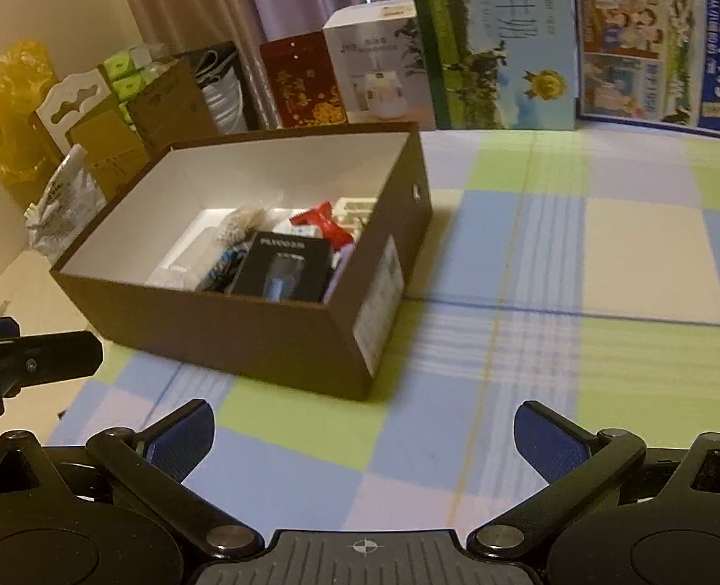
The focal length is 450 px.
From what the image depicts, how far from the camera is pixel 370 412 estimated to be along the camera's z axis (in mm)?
362

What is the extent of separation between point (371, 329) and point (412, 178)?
0.159 metres

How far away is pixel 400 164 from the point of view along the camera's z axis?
1.292ft

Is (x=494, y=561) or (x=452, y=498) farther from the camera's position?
(x=452, y=498)

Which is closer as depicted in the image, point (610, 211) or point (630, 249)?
point (630, 249)

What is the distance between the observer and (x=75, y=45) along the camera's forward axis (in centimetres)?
141.5

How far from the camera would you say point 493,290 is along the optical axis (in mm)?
420

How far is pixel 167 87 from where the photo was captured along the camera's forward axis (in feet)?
3.966

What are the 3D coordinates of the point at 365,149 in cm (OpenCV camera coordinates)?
(0.6, -15.3, 47.8)

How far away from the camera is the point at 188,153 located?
56.2cm

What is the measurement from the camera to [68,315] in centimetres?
103.3

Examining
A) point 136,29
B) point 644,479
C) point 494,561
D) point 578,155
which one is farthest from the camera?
point 136,29

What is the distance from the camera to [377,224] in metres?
0.353

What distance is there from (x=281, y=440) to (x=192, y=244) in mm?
288

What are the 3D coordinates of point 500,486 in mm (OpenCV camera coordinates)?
(98, 136, 292)

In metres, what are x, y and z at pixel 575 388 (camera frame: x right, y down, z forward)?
(0.170, 0.076, 0.331)

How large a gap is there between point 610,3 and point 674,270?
1.198 ft

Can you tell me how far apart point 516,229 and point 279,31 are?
4.766ft

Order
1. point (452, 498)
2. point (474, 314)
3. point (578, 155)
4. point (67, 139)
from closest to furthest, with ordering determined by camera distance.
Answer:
point (452, 498) → point (474, 314) → point (578, 155) → point (67, 139)

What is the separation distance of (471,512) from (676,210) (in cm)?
40.2

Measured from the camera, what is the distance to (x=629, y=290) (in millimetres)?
380

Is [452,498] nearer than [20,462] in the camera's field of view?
No

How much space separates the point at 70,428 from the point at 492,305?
1.484 ft
